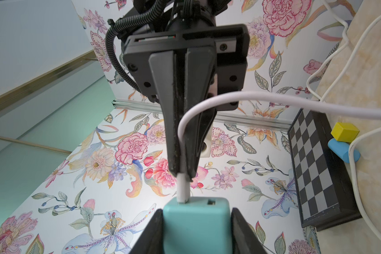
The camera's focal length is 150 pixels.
Q: How far must I translate sideways so my jaws align with the blue cylinder at (343, 149)? Roughly is fine.
A: Right 0.30 metres.
Q: how much distance between gripper fingers and the yellow block at (344, 132)
Roughly is fine.
A: 0.38 metres.
Q: Would moving the gripper 0.4 metres in its pointing direction leave it still before the blue cylinder at (343, 149)? Reply YES or NO.
A: NO.
